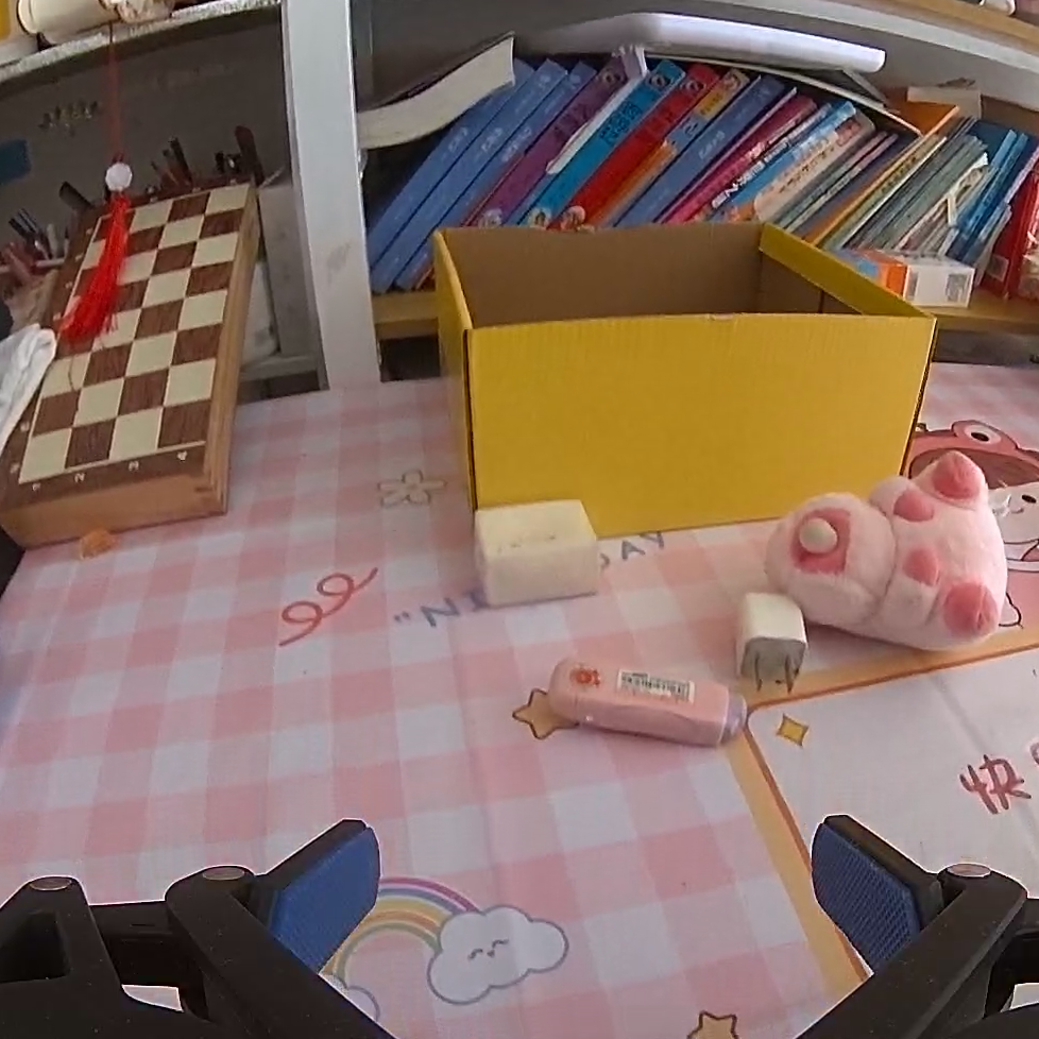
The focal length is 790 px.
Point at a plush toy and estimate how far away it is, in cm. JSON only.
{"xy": [906, 568], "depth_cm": 30.0}
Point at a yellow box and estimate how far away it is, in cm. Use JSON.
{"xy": [659, 376], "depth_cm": 34.1}
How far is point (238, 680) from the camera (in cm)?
31.8
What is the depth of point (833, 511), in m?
0.316
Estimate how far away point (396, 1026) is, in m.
0.213
